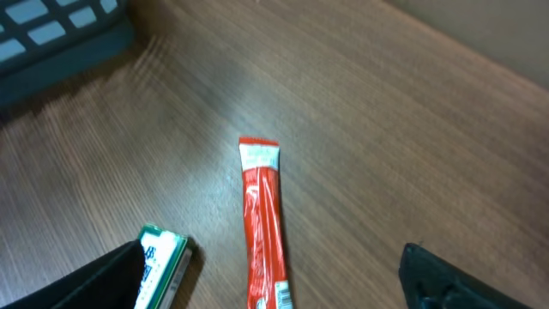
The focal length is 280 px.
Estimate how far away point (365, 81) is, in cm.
27.2
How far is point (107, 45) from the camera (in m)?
0.293
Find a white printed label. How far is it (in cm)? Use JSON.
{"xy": [258, 154], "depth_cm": 22.3}
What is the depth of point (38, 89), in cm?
28.5
